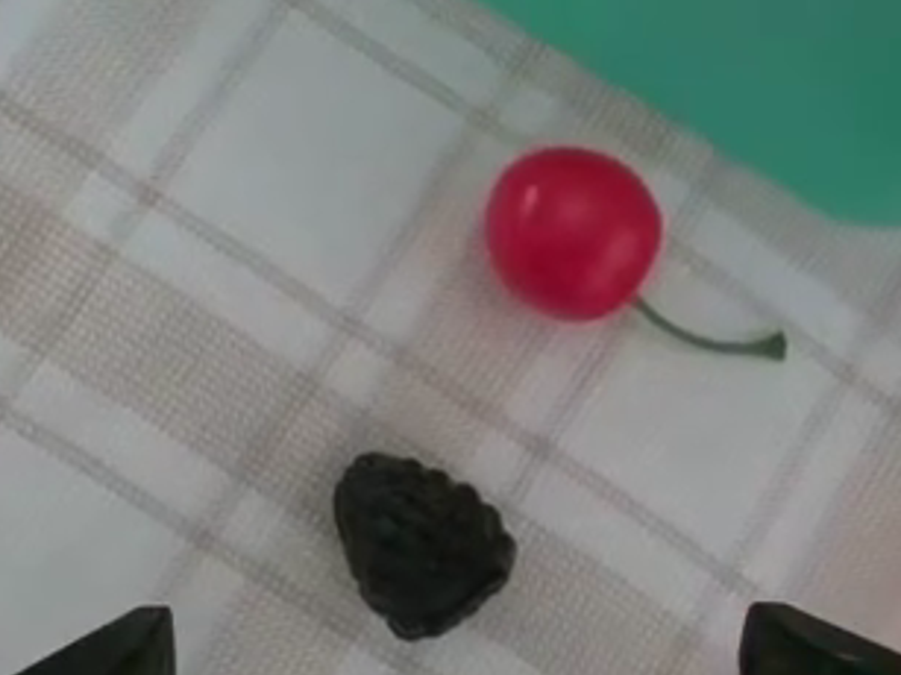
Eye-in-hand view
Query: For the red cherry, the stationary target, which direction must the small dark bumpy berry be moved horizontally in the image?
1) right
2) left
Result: 1)
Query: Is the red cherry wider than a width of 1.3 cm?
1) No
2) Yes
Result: 2)
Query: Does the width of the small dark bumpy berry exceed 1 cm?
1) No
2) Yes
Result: 2)
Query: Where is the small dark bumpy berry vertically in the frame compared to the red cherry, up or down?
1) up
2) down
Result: 2)
